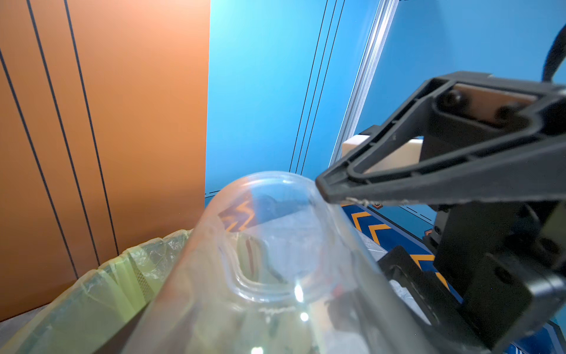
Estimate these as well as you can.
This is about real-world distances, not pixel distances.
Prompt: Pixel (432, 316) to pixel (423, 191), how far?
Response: Around 0.107 metres, point to point.

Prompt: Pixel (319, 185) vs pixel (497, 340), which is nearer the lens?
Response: That's pixel (319, 185).

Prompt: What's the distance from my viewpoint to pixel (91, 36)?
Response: Estimated at 0.295 metres.

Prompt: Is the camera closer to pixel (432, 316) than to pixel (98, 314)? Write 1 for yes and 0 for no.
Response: 1

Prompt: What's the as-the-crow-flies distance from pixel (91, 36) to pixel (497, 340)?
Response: ~0.517 metres

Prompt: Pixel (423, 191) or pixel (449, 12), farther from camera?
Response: Pixel (449, 12), it's more distant.

